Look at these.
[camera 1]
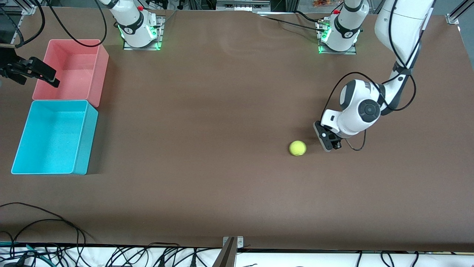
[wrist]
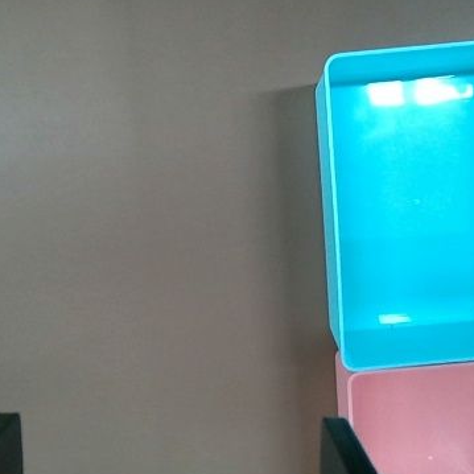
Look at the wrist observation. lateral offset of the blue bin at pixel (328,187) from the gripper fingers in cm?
Right: 14.2 centimetres.

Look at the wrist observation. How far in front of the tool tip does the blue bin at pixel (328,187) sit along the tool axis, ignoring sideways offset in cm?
39.5 centimetres.

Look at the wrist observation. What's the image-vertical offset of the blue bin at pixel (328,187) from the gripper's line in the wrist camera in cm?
Up: 7.3 centimetres.

